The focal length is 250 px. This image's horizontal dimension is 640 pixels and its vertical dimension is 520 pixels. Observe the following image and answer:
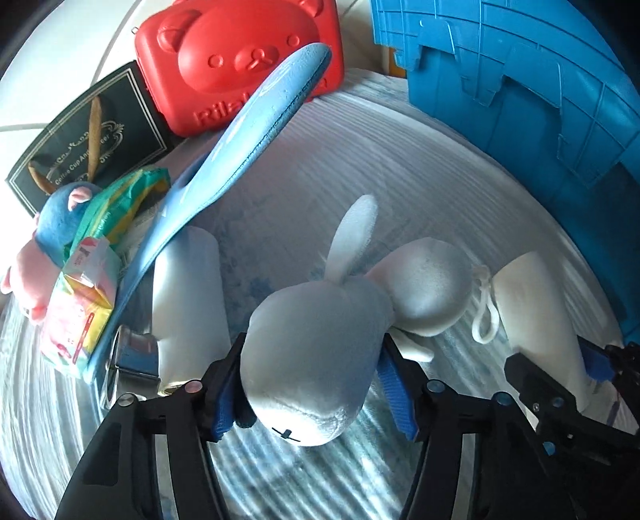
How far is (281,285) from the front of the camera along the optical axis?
0.528 ft

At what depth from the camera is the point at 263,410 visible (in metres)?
0.075

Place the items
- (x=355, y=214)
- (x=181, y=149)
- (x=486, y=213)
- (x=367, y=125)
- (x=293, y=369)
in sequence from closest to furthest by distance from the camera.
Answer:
(x=293, y=369) < (x=355, y=214) < (x=486, y=213) < (x=367, y=125) < (x=181, y=149)

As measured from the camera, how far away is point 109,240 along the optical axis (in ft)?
0.505

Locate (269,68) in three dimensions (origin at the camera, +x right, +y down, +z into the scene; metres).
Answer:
(-0.061, -0.274, 0.241)

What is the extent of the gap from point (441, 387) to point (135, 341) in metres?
0.132

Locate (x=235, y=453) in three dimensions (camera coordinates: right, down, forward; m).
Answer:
(-0.045, 0.101, 0.106)

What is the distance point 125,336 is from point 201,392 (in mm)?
55

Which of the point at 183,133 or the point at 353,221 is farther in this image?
the point at 183,133

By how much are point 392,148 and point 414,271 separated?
0.187 metres

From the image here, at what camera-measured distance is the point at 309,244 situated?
0.580 feet

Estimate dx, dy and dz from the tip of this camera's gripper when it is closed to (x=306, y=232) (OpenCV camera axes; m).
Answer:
(-0.006, -0.065, 0.052)

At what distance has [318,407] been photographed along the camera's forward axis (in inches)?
2.84

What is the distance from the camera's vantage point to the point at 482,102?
148 millimetres

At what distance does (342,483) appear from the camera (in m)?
0.093

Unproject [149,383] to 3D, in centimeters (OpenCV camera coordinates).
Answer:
(-7.8, 5.2, 8.8)

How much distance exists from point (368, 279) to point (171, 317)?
0.331 ft

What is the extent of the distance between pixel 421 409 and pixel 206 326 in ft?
0.348

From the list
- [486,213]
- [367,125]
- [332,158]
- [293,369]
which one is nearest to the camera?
[293,369]

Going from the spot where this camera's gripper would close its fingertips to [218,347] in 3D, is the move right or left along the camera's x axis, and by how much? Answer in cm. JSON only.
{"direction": "left", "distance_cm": 4.9}

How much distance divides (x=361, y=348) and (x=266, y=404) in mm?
40

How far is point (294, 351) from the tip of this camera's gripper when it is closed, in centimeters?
5.1

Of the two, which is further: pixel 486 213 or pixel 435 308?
pixel 486 213

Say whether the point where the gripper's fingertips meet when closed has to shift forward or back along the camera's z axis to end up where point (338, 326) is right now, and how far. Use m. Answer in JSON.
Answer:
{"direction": "back", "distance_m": 0.041}

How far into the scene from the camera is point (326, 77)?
29.3cm

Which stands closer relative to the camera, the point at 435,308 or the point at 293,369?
the point at 293,369

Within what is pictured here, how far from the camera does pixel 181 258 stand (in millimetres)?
132
